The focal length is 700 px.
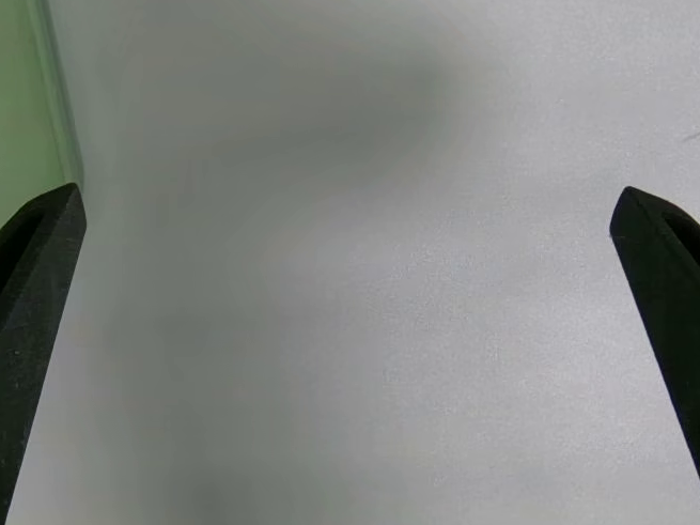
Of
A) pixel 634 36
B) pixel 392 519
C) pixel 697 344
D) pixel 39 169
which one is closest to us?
pixel 697 344

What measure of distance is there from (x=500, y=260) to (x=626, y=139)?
52 millimetres

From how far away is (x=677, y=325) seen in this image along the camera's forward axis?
0.337ft

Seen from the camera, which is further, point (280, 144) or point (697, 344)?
point (280, 144)

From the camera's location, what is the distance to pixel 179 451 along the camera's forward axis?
25.7cm

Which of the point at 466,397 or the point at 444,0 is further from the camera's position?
the point at 466,397

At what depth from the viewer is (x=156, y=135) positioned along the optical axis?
8.81 inches

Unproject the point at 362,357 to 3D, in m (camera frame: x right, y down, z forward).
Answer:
(0.004, 0.032, 0.241)

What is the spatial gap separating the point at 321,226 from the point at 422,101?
5.1 cm

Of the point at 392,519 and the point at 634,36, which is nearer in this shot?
the point at 634,36

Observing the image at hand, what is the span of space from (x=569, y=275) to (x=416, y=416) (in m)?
0.070

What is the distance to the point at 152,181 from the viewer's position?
8.98 inches

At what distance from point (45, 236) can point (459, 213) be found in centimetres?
14.9

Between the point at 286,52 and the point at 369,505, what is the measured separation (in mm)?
162

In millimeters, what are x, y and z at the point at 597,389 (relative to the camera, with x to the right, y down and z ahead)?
(81, 42, 238)

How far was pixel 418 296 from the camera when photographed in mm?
233

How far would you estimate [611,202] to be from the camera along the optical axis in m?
0.221

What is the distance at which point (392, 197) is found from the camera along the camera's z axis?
225 mm

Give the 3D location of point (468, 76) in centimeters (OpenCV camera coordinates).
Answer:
(3.5, -5.7, 21.3)

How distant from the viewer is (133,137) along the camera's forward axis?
22.4cm

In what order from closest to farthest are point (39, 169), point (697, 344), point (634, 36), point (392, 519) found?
point (697, 344)
point (634, 36)
point (39, 169)
point (392, 519)

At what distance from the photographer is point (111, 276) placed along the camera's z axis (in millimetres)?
239

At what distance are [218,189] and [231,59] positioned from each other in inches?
1.67
